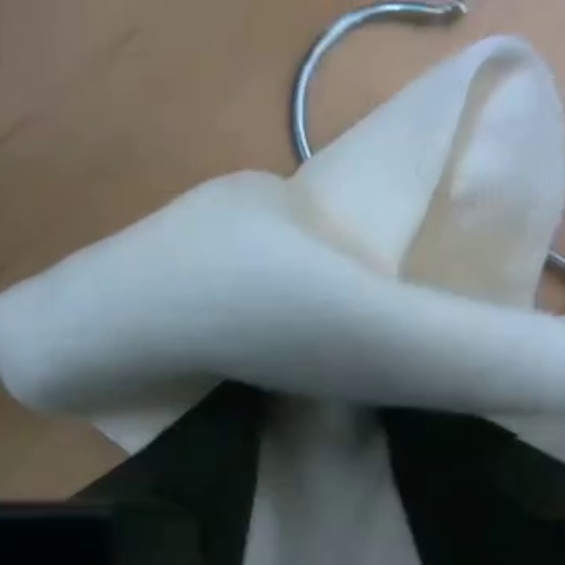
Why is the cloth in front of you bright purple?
The cloth isn't purple; it's a whitish, cream colour.
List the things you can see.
Pale cloth, curved metal piece, brown surface, dark gripper fingers
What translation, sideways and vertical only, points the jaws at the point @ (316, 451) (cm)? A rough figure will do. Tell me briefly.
Jog 0 cm to the left and 1 cm down.
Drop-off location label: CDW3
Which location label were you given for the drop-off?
CDW3
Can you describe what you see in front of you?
A folded, bunched-up piece of pale cloth fills much of the view, above a light brown surface. A curved, shiny metal piece shows behind it, and dark gripper fingers are at the bottom of the view.
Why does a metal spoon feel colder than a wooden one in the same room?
Metal conducts heat away from your hand faster than wood does, so it feels colder even at the same temperature.
